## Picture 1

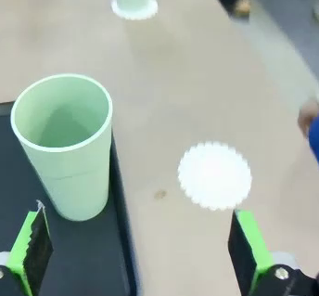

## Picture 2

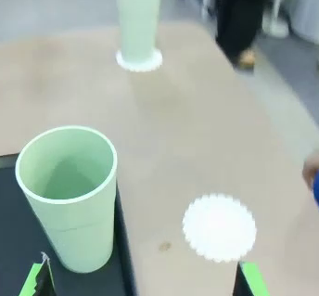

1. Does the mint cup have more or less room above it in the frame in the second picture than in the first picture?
More.
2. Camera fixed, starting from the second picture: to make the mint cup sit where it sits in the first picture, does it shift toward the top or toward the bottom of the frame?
Toward the top.
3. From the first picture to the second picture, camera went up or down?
Up.
